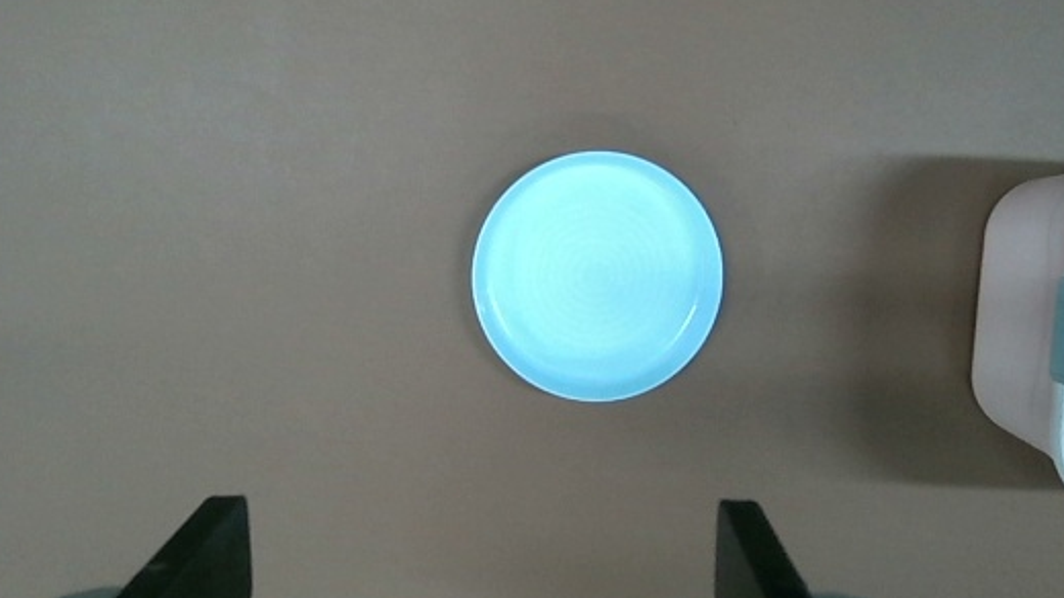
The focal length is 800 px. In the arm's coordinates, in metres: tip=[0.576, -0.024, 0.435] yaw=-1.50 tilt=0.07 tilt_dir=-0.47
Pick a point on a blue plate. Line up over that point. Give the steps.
Blue plate: pixel (596, 265)
Going straight down, the gripper lands at: (499, 312)
Offset right in the image ≈ 0.075 m
Offset up in the image ≈ 0.033 m
Image right, in the arm's axes = (cos(yaw), sin(yaw)) = (cos(-1.50), sin(-1.50)) = (0.071, -0.997)
Image up, in the arm's axes = (-sin(yaw), cos(yaw)) = (0.997, 0.071)
Move = offset right · image right + offset up · image up = 0.075 · (0.071, -0.997) + 0.033 · (0.997, 0.071) = (0.038, -0.072) m
New position = tip + move = (0.576, -0.024) + (0.038, -0.072) = (0.614, -0.096) m
Length of the move = √(0.038² + (-0.072)²) = 0.081 m
Lined up before moving (within 0.02 m)? 0.081 ≥ 0.02, so no
